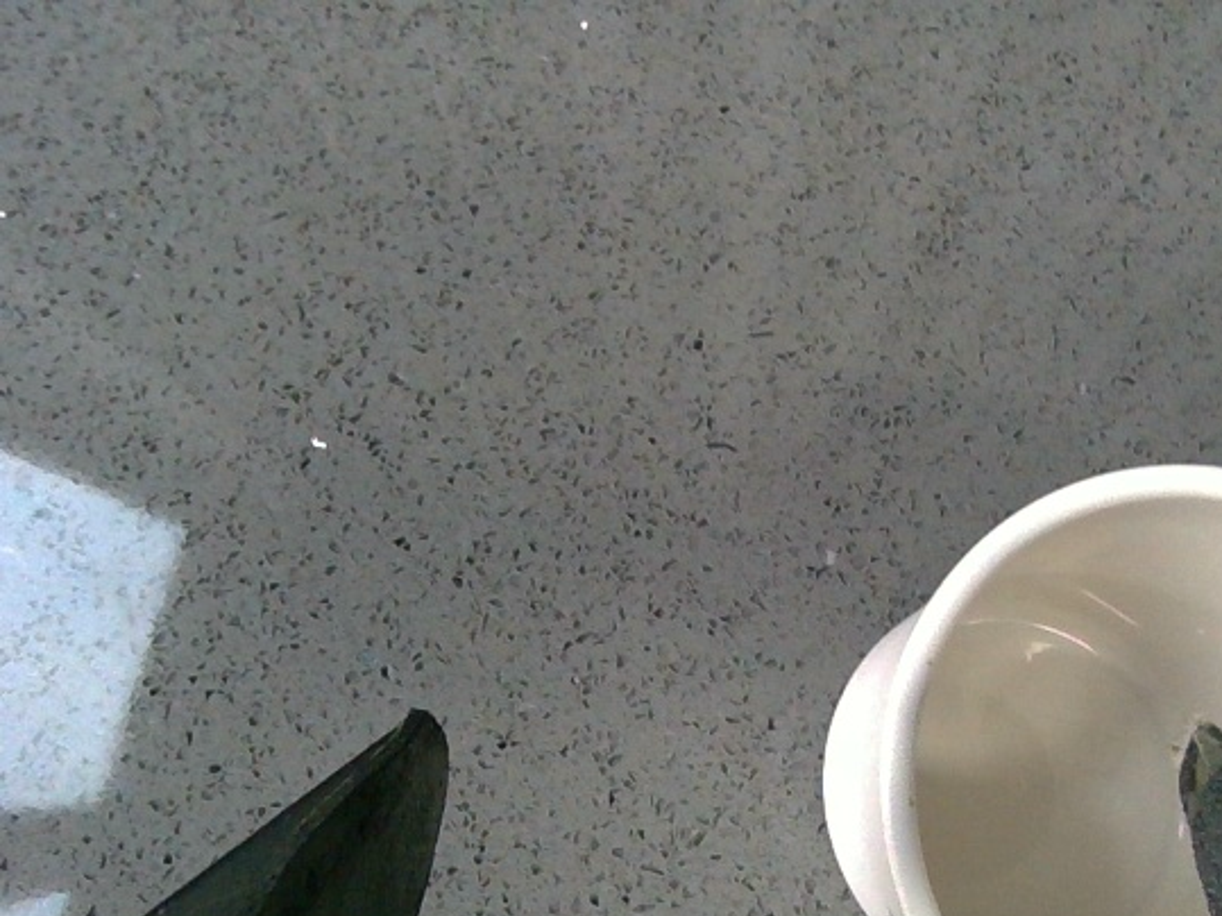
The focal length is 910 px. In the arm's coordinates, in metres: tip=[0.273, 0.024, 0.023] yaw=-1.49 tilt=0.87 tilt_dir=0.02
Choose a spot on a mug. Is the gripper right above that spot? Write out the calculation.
Mug: at (1091, 878)
Spot straight below the gripper: (724, 811)
Gap right in the picture ≈ 0.078 m
Gap up in the picture ≈ -0.013 m
Picture right, in the arm's axes = (cos(yaw), sin(yaw)) = (cos(-1.49), sin(-1.49)) = (0.081, -0.997)
Picture up, in the arm's axes = (-sin(yaw), cos(yaw)) = (0.997, 0.081)
Move = gap right × picture right + gap up × picture up = 0.078 × (0.081, -0.997) + (-0.013) × (0.997, 0.081) = (-0.007, -0.079) m
Goal = tip + move = (0.273, 0.024) + (-0.007, -0.079) = (0.266, -0.055) m
Distance to move = √((-0.007)² + (-0.079)²) = 0.079 m
Lined up (within 0.02 m)? 0.079 ≥ 0.02, so no
